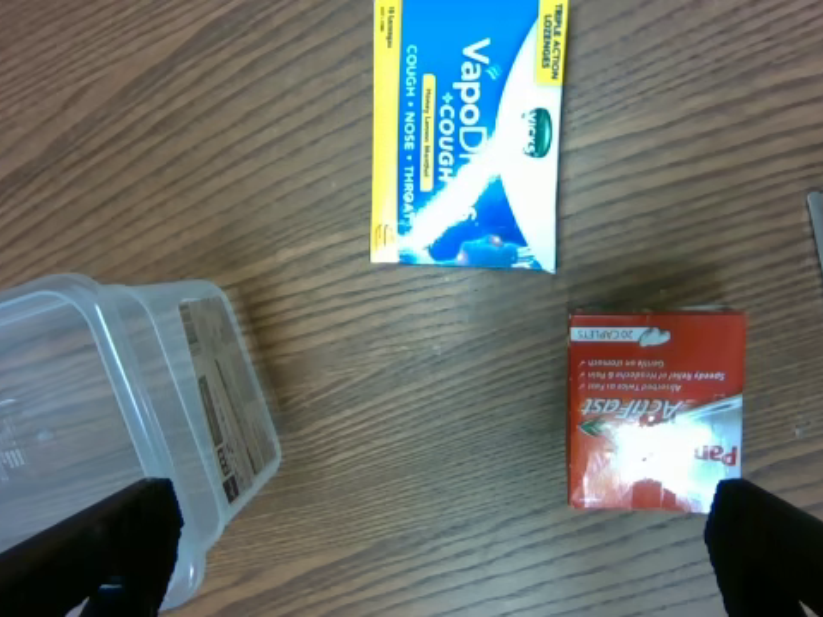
(1) Say someone nudges the red box at column 655, row 360 straight toward the middle of the picture. Would it slide right or left?
Solution: left
(2) Pushing it toward the image centre, which direction does the red box at column 655, row 360 go: right or left?
Solution: left
